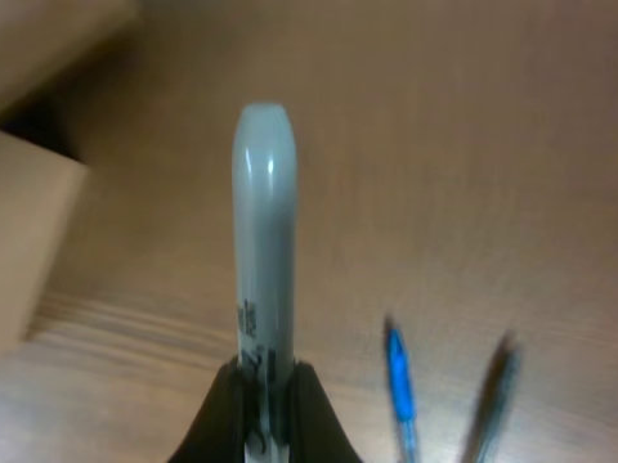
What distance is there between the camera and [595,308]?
272 mm

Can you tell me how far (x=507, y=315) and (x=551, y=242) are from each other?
5.3 centimetres

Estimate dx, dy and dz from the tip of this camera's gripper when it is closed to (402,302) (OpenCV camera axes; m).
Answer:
(0.068, 0.011, 0.178)

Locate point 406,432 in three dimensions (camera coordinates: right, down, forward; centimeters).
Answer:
(6.0, 12.6, 26.6)

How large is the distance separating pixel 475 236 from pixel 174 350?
0.209 metres

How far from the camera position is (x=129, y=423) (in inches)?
10.60

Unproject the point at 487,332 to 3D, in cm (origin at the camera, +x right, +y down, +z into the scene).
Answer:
(11.0, 6.3, 27.1)

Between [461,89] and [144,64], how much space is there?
213 millimetres

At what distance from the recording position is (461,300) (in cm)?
27.2

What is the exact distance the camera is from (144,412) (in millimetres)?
270

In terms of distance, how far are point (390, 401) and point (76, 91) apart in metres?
0.298

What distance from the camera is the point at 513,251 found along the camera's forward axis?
27.3 cm

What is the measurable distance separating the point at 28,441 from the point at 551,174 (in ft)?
1.275

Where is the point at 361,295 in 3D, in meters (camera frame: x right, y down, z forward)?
(0.033, 0.041, 0.272)

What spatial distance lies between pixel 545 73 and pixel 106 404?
1.179 ft

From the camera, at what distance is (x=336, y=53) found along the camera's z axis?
0.914 ft

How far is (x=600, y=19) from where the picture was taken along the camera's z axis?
27.9cm

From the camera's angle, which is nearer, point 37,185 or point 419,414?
point 37,185

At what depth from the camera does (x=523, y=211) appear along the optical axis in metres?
0.274

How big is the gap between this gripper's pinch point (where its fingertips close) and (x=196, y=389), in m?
0.200

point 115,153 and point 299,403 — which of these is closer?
point 299,403

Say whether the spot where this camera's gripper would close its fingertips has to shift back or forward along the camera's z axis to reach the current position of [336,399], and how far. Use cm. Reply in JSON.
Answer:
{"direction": "forward", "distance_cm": 17.5}

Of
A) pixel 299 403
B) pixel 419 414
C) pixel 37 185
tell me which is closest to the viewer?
pixel 299 403

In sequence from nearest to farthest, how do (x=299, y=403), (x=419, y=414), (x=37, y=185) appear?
(x=299, y=403)
(x=37, y=185)
(x=419, y=414)

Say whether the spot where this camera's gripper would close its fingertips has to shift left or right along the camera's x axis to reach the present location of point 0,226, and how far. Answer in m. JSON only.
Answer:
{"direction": "left", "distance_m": 0.156}

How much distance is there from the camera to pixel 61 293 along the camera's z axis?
273 millimetres

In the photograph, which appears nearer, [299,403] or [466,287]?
[299,403]
